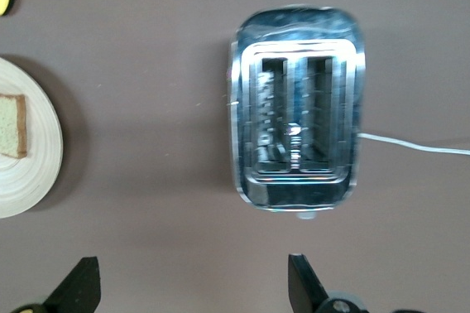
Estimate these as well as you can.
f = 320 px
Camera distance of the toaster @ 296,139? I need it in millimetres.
389 mm.

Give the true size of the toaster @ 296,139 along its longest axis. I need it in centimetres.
24.5 cm.

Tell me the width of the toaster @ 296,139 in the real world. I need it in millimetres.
154 mm.

